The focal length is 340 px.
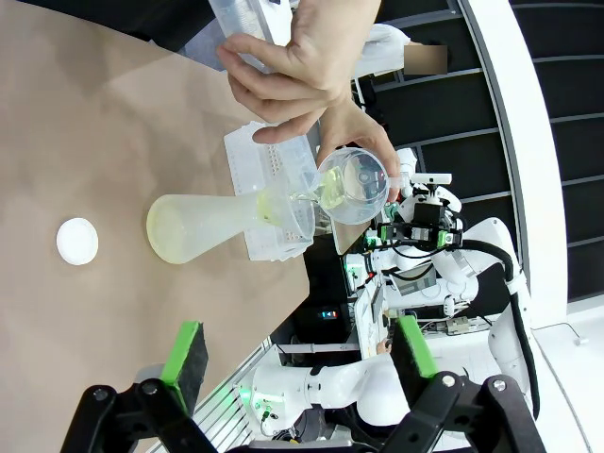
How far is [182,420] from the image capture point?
3.51 inches

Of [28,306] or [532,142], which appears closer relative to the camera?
[28,306]

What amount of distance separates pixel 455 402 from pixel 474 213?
190.21 inches

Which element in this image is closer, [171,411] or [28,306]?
[171,411]

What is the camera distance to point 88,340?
322 mm

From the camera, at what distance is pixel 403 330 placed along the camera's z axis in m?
0.145

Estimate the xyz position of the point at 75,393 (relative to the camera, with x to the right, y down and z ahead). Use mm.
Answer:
(-246, 176, 287)

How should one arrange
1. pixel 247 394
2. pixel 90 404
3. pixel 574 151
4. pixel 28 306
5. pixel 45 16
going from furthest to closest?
pixel 574 151
pixel 247 394
pixel 45 16
pixel 28 306
pixel 90 404

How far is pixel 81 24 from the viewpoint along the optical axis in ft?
1.121

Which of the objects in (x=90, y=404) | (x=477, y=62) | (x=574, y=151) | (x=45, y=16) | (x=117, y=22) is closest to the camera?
(x=90, y=404)

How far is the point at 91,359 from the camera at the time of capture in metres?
0.320

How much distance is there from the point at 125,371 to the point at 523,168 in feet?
15.591

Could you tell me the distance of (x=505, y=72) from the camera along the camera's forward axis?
3632 millimetres

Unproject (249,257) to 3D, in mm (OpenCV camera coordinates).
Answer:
(-106, 50, 698)

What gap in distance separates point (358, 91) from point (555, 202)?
3.034 meters

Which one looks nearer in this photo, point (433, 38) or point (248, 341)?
point (248, 341)

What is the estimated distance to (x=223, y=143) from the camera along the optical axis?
67.3cm

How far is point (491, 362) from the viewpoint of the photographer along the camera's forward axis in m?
3.472

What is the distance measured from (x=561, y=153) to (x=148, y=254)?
493.8cm

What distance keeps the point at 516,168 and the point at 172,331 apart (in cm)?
464.7

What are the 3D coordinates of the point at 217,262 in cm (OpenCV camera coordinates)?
(-14.8, 5.3, 59.2)

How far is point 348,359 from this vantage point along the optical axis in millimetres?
2344

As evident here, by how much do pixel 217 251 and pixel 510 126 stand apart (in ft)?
14.803
